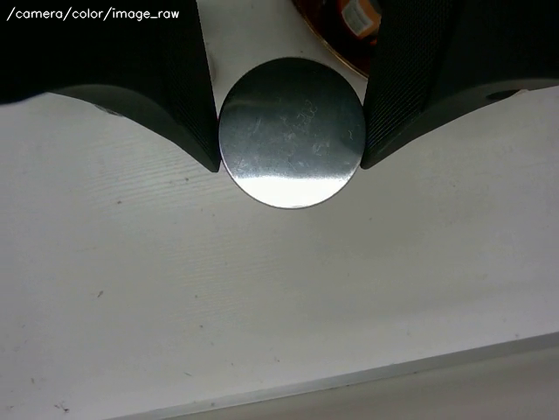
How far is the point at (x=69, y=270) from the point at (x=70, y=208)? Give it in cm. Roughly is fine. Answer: 6 cm
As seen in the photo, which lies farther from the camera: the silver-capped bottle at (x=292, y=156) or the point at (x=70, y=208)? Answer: the point at (x=70, y=208)
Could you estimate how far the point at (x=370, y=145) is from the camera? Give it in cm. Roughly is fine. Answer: 13 cm
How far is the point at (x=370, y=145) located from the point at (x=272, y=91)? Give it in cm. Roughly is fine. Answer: 4 cm
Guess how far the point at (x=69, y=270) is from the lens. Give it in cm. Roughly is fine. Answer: 30 cm
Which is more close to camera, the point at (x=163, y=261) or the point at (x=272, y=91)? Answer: the point at (x=272, y=91)
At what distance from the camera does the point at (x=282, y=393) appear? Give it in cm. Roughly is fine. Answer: 36 cm
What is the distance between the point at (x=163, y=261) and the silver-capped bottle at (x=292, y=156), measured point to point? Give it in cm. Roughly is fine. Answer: 22 cm
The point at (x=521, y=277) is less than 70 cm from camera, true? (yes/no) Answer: yes
